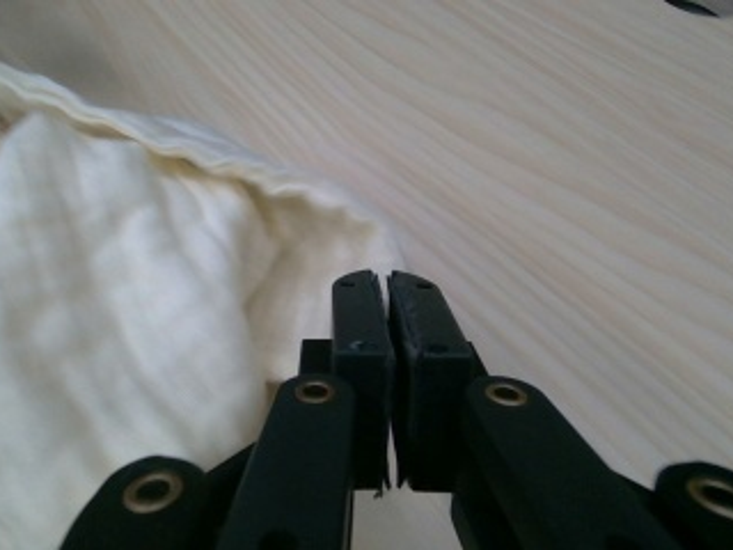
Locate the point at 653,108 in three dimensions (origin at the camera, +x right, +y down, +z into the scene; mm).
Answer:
(114, -66, 206)

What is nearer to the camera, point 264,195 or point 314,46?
point 264,195

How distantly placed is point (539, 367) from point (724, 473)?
0.088m

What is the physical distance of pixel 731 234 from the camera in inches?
6.92

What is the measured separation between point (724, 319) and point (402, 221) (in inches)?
4.05

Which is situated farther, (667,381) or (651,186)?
(651,186)

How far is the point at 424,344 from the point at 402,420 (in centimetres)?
1.3

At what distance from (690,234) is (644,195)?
0.020 m

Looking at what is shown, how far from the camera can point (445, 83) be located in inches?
8.15

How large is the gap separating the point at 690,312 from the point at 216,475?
155 millimetres

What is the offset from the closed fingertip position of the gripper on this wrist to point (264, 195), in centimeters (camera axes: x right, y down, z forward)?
(-3.0, -3.1, 2.8)

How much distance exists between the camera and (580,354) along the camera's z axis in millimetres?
150

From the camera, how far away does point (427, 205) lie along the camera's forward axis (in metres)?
0.174

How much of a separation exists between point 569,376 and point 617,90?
13.1cm

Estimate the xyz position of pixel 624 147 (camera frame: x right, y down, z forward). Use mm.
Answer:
(97, -48, 194)

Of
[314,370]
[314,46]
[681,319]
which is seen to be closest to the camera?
[314,370]

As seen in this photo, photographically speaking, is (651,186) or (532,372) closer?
(532,372)

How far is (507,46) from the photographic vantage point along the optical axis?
0.727 feet

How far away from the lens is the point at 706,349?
6.02 inches

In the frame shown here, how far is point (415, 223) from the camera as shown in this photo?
6.70 inches

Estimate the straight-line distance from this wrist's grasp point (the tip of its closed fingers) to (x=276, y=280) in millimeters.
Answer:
43

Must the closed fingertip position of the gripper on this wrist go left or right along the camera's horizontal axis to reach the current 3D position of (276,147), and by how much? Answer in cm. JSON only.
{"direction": "left", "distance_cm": 3.5}

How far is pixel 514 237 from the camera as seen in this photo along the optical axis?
0.170 metres

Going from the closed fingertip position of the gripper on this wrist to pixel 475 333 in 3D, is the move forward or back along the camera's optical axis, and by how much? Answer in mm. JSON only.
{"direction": "forward", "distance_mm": 38}

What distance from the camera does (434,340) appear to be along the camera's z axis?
0.078m

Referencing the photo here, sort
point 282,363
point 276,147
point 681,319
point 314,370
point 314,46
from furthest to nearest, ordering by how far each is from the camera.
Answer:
1. point 314,46
2. point 276,147
3. point 681,319
4. point 282,363
5. point 314,370

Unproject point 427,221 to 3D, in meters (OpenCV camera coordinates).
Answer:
(0.020, -0.018, 0.171)
